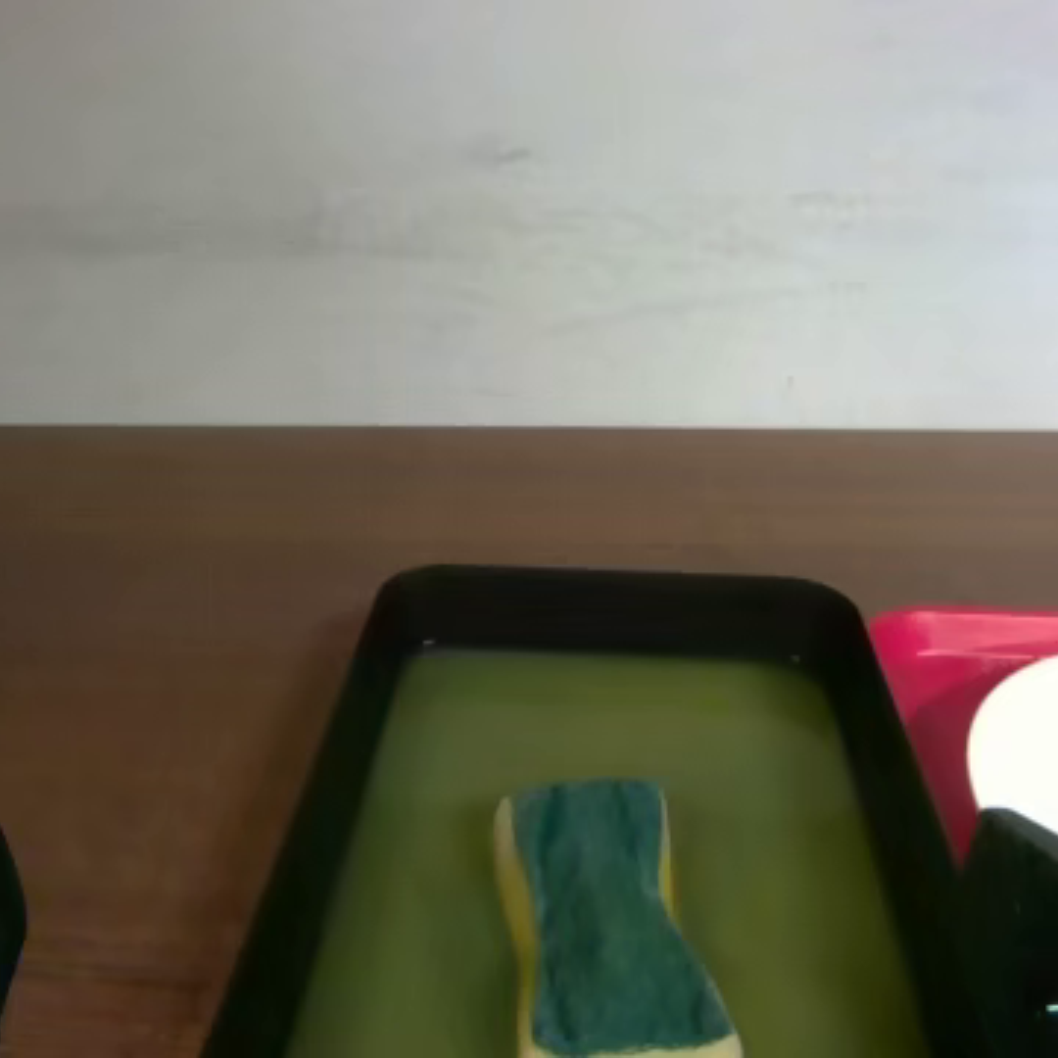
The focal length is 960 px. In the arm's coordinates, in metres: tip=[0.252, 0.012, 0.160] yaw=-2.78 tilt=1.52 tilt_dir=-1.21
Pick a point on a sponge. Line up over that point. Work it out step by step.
Sponge: pixel (606, 918)
Where the gripper would land: below the image
Offset right in the image: about 0.027 m
Offset up in the image: about 0.108 m
Image right, in the arm's axes = (cos(yaw), sin(yaw)) = (cos(-2.78), sin(-2.78)) = (-0.935, -0.354)
Image up, in the arm's axes = (-sin(yaw), cos(yaw)) = (0.354, -0.935)
Move = offset right * image right + offset up * image up = 0.027 * (-0.935, -0.354) + 0.108 * (0.354, -0.935) = (0.013, -0.111) m
New position = tip + move = (0.252, 0.012) + (0.013, -0.111) = (0.265, -0.099) m
Length of the move = sqrt(0.013^2 + (-0.111)^2) = 0.112 m
Lined up before moving (within 0.02 m)? 0.112 >= 0.02, so no
